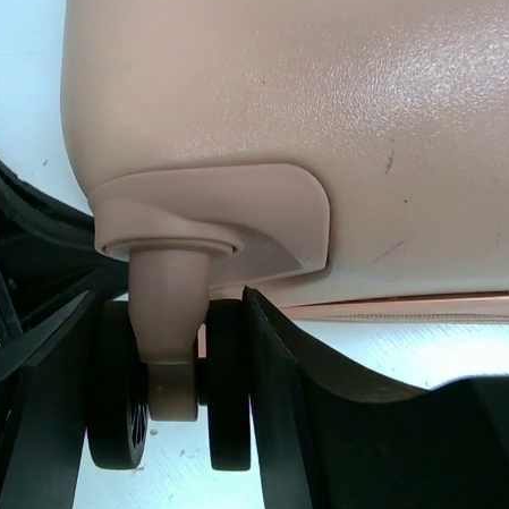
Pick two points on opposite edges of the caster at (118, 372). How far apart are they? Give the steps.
Real size ≈ 5.0 cm
Edge pixels: (118, 303), (118, 469)
Apparent size = 469 - 303 = 166 px
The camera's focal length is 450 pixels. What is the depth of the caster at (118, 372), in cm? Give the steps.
Distance from the camera = focal length * real size / apparent size = 450 * 5.0 / 166 = 13.6 cm
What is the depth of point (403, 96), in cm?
10.5
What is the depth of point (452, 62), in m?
0.10
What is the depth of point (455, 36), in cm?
10.2
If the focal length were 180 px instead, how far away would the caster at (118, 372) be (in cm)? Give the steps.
Distance from the camera = focal length * real size / apparent size = 180 * 5.0 / 166 = 5.4 cm
